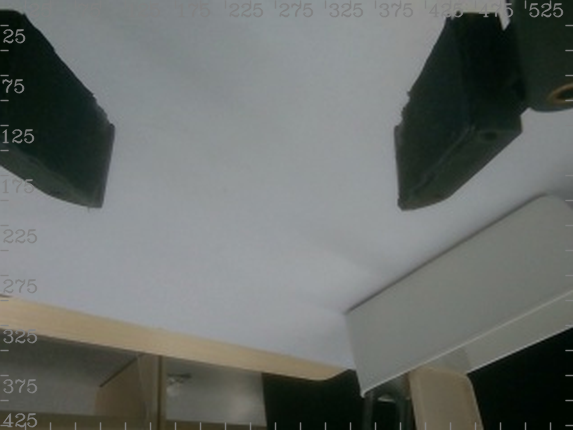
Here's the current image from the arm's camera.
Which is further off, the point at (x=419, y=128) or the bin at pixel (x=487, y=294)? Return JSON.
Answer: {"value": "bin at pixel (x=487, y=294)"}
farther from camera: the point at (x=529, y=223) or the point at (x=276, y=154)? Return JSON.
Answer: {"value": "point at (x=529, y=223)"}
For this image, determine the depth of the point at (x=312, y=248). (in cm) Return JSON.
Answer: {"value_cm": 36.5}
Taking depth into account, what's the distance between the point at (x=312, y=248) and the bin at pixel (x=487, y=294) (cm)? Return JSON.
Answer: {"value_cm": 16.9}
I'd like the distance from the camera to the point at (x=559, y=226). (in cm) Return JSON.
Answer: {"value_cm": 34.2}
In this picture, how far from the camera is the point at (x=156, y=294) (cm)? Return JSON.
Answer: {"value_cm": 37.4}
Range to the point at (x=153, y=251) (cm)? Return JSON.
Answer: {"value_cm": 32.8}
